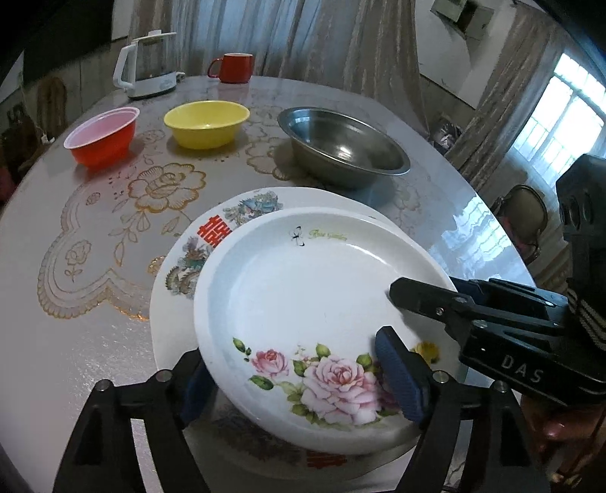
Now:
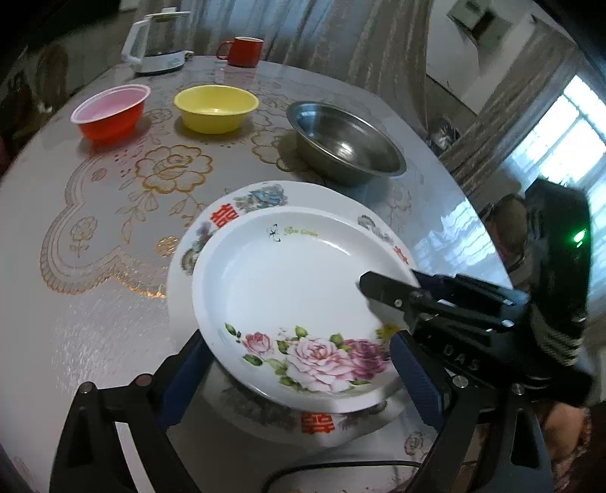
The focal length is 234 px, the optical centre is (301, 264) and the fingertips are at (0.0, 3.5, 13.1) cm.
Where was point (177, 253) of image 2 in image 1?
[160, 272]
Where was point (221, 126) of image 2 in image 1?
[213, 141]
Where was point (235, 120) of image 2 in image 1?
[227, 133]
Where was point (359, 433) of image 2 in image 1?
[375, 465]
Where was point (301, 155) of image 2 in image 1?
[299, 162]
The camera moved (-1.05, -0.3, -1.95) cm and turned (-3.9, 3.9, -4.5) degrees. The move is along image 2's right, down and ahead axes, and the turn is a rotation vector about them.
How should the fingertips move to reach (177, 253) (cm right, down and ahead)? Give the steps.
In image 1: (160, 272)
Lens distortion: too large to triangulate
Depth by eye ≈ 13.1 cm
Right of the camera ≈ -7.7 cm
Down from the camera ≈ -0.7 cm
From the fingertips = (right, down, depth) - fingertips = (-7.7, -0.7, 13.1) - (0.0, 3.5, 13.1) = (-7.7, -4.2, 0.0) cm
If I closed now, would that point be between the fingertips? no
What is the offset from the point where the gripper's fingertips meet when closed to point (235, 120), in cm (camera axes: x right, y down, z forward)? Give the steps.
In image 1: (227, 133)
Lens distortion: too large to triangulate
Depth by eye ≈ 24.6 cm
Right of the camera ≈ -8.4 cm
Down from the camera ≈ -18.2 cm
From the fingertips = (right, down, depth) - fingertips = (-8.4, -18.2, 24.6) - (0.0, 3.5, 13.1) = (-8.4, -21.7, 11.5) cm
If I closed now, would that point be between the fingertips? no
